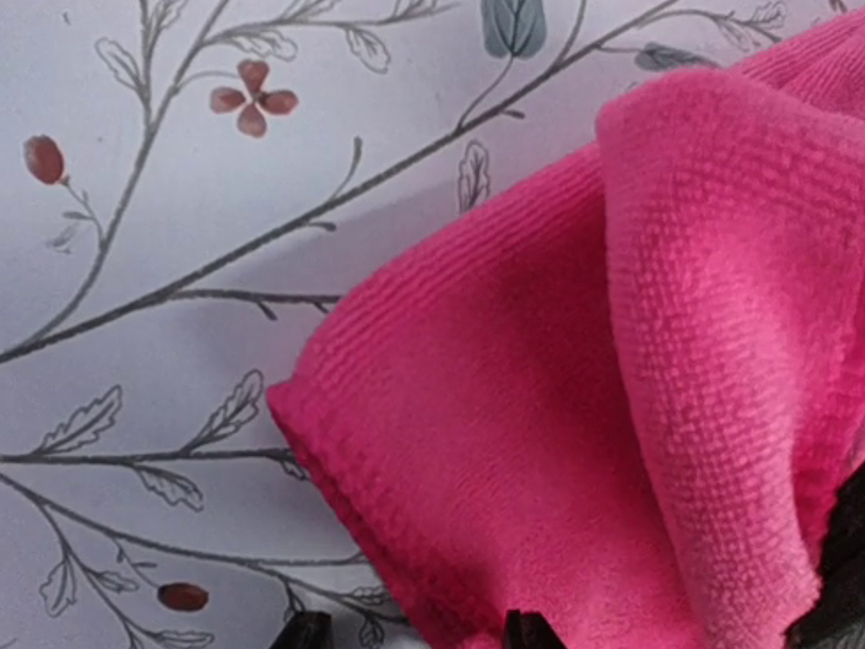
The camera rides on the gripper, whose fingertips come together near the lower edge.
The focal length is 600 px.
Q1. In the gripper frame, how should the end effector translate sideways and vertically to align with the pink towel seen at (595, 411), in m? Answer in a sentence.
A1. In the gripper's own frame, pointing the fingers straight at the pink towel seen at (595, 411) calls for a shift of 0.029 m right and 0.034 m up.

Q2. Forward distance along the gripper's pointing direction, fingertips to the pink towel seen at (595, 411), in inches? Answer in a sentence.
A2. Counting only the direction the gripper points, the pink towel seen at (595, 411) is ahead of the jaw tips by 0.8 in.

